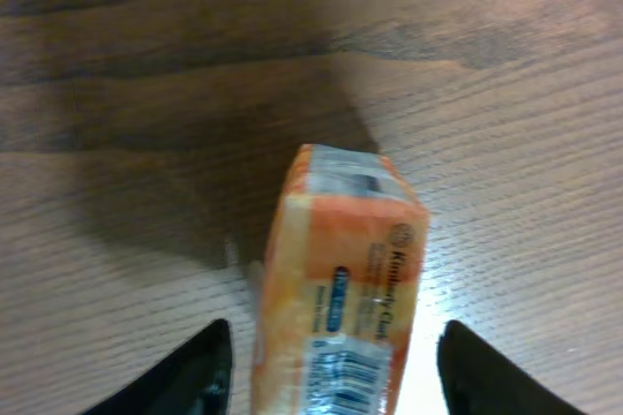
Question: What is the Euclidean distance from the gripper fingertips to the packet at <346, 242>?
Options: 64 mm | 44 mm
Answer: 44 mm

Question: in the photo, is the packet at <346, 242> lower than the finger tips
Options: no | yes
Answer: no

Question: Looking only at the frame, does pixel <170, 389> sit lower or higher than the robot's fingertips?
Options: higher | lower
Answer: lower

